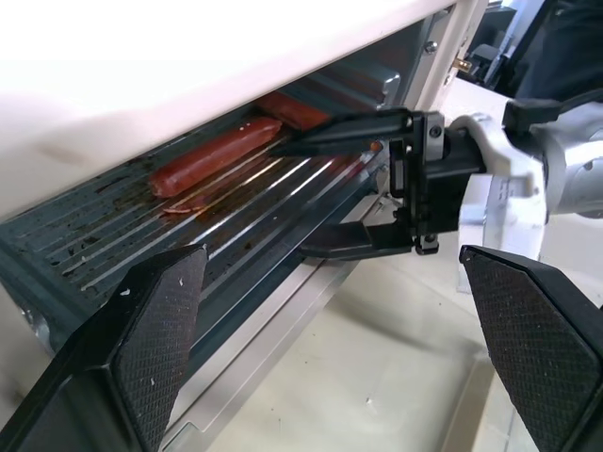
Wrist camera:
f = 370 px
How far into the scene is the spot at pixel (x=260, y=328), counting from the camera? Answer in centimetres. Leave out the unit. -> 20.3
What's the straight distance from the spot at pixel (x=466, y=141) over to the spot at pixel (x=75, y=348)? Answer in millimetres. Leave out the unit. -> 180
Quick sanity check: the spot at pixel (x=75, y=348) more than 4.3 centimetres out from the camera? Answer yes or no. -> yes
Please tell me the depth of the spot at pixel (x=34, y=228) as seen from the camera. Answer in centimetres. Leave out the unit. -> 18.4
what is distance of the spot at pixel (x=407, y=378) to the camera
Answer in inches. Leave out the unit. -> 9.2
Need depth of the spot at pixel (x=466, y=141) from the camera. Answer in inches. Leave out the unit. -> 7.1
